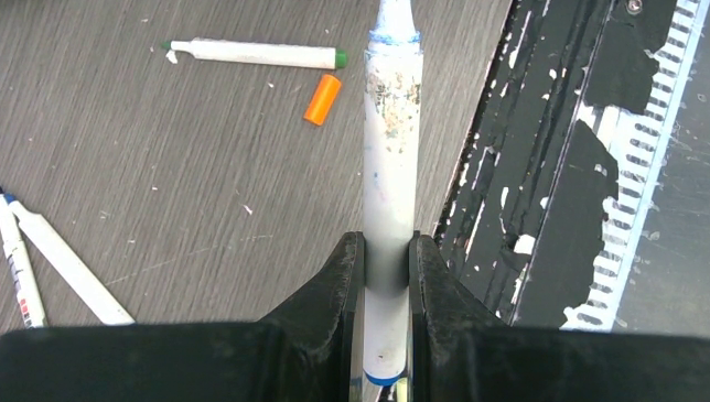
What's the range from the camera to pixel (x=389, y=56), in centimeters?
Maybe 11.0 cm.

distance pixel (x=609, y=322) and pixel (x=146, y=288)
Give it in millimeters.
Close to 292 mm.

